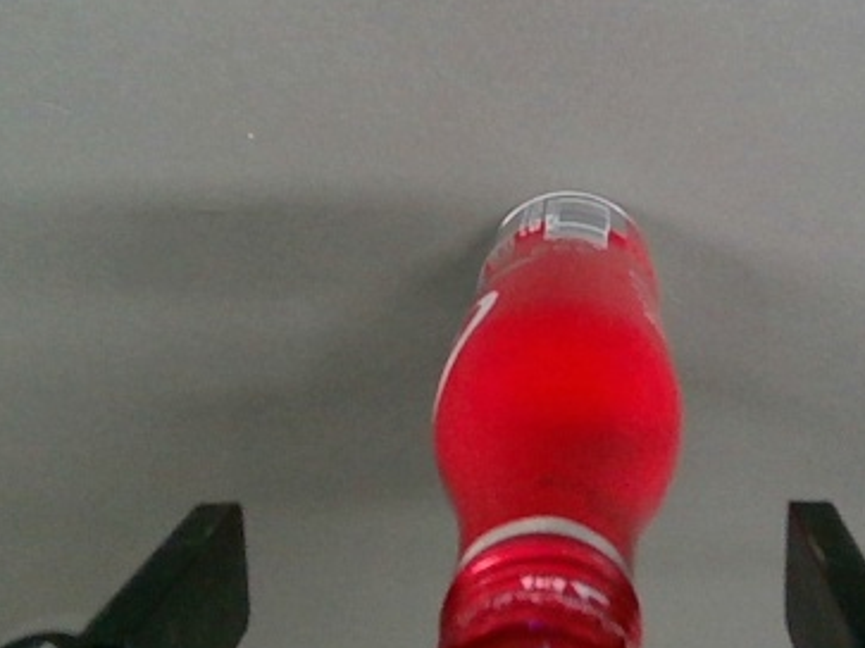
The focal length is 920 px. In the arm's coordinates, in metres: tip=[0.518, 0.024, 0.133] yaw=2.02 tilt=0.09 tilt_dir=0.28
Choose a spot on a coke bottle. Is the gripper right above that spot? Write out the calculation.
Coke bottle: pixel (554, 441)
Spot straight below the gripper: (506, 519)
Error right in the image ~ 0.009 m
Error up in the image ~ 0.016 m
Image right, in the arm's axes = (cos(yaw), sin(yaw)) = (cos(2.02), sin(2.02)) = (-0.434, 0.901)
Image up, in the arm's axes = (-sin(yaw), cos(yaw)) = (-0.901, -0.434)
Move = error right * image right + error up * image up = 0.009 * (-0.434, 0.901) + 0.016 * (-0.901, -0.434) = (-0.018, 0.001) m
New position = tip + move = (0.518, 0.024) + (-0.018, 0.001) = (0.500, 0.025) m
Distance to move = sqrt((-0.018)**2 + 0.001**2) = 0.018 m
Lined up (within 0.02 m)? 0.018 < 0.02, so yes
